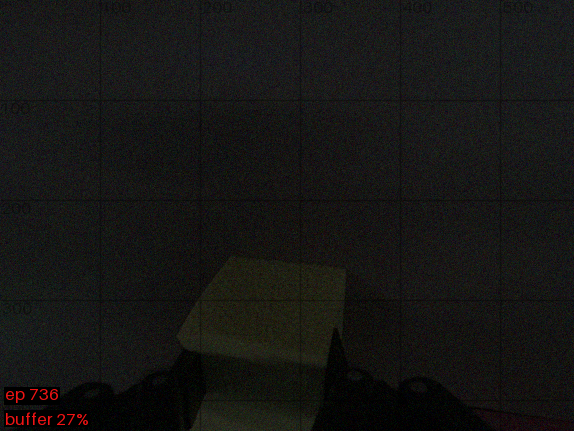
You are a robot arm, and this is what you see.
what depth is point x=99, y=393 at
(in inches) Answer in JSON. {"result_in": 4.1}
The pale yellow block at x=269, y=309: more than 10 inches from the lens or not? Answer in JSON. {"result": false}
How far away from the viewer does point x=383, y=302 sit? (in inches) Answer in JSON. {"result_in": 6.8}
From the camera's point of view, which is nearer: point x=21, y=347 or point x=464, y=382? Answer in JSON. {"result": "point x=464, y=382"}
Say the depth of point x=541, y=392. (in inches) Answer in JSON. {"result_in": 6.6}
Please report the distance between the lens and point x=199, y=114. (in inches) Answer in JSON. {"result_in": 6.4}
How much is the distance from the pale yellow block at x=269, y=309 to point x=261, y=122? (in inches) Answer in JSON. {"result_in": 3.2}
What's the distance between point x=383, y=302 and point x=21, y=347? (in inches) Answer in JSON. {"result_in": 11.1}
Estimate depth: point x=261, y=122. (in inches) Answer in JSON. {"result_in": 6.1}
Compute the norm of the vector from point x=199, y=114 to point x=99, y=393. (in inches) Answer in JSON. {"result_in": 4.6}
